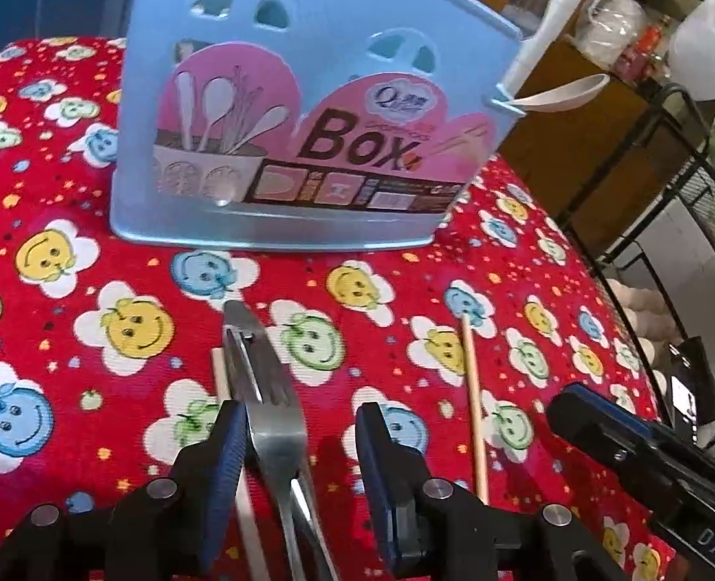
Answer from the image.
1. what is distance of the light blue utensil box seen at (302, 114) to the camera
~13.5 cm.
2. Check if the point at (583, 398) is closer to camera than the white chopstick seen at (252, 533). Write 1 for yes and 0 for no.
0
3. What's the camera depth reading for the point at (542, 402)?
~21.2 cm.
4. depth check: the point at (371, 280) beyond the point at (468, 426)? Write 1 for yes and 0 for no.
1
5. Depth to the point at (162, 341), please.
~13.8 cm.
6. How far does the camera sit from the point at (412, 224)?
~22.9 cm.
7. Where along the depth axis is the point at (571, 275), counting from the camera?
~33.3 cm.
